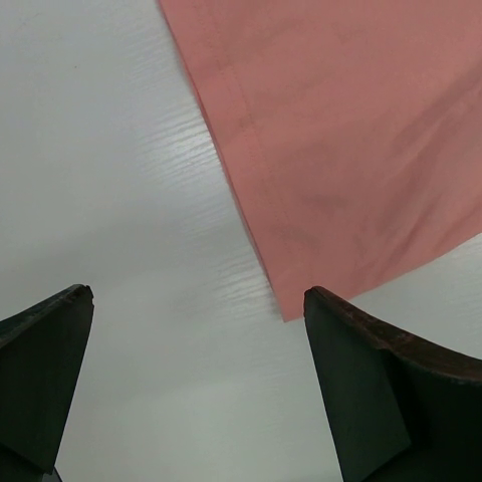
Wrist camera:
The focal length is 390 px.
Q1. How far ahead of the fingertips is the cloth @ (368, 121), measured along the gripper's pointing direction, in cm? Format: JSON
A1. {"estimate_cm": 11.5}

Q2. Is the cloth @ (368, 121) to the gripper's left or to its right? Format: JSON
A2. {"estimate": "right"}

